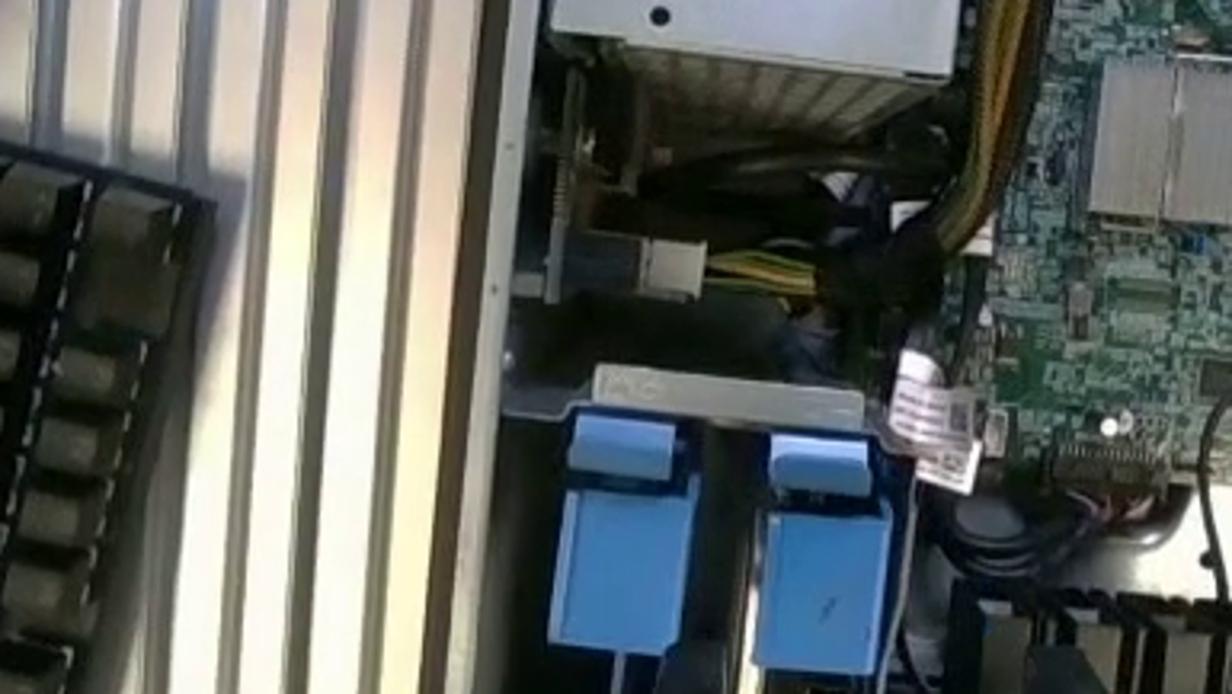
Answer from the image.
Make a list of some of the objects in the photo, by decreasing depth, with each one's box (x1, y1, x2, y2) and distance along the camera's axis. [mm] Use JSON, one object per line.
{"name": "blue drive bracket", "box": [755, 435, 893, 678], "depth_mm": 208}
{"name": "blue drive bracket", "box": [547, 413, 701, 656], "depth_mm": 206}

